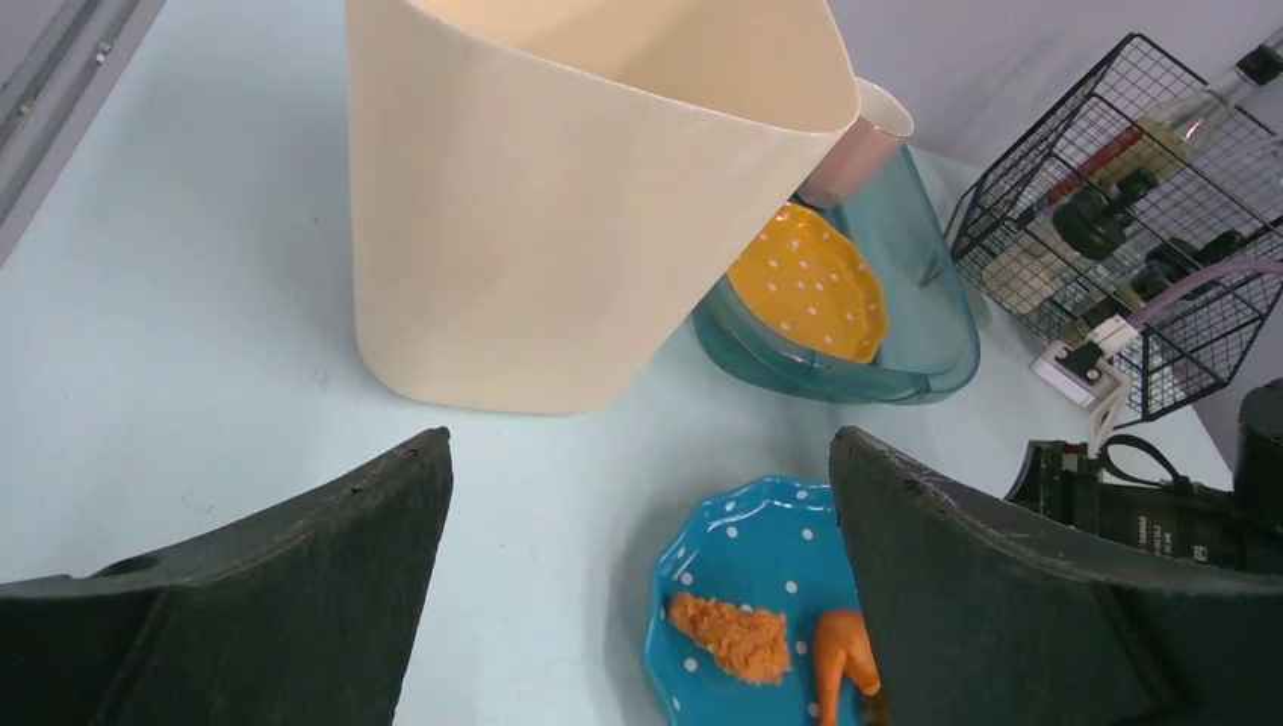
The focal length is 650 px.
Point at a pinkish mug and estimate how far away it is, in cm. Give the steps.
Location: (879, 132)
Endpoints: (830, 208), (890, 96)
Size in the image = sqrt((890 - 830)^2 + (208 - 96)^2) = 127 px
Physical size ≈ 12.0 cm
Depth = focal length * physical size / size in the image = 650 * 12.0 / 127 = 61.4 cm
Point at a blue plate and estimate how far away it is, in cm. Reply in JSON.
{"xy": [755, 555], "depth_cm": 43.1}
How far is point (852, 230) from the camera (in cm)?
68.6
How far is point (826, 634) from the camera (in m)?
0.393
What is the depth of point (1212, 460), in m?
0.732
